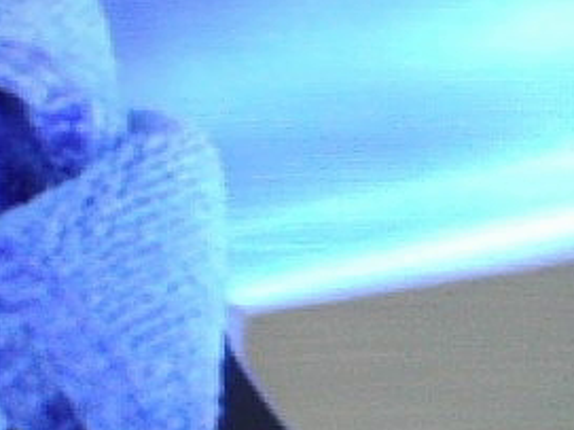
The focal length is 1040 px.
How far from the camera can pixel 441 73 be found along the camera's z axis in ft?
0.79

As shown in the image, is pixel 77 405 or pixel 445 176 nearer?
pixel 77 405

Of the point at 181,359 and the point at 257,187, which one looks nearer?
the point at 181,359

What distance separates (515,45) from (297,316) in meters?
0.08

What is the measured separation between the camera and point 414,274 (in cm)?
26.7

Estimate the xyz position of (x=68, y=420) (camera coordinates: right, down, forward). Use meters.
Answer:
(-0.018, 0.017, 0.089)

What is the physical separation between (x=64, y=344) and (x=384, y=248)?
0.18 metres

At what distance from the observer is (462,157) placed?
9.90 inches

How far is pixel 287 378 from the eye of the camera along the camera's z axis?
0.868 ft

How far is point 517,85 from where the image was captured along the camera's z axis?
0.25m

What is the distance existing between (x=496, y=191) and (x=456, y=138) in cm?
2.0

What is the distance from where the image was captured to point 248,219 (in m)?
0.23

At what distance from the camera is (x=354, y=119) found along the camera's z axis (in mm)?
236

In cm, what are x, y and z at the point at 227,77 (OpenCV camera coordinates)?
(-1.2, -2.9, 22.3)

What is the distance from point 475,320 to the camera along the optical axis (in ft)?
0.92

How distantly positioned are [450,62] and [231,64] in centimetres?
5.1

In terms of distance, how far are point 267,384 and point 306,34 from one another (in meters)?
0.09

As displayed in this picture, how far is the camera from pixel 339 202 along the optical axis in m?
0.24

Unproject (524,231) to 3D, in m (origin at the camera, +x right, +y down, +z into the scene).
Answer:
(0.057, 0.004, 0.271)

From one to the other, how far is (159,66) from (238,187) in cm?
3.3
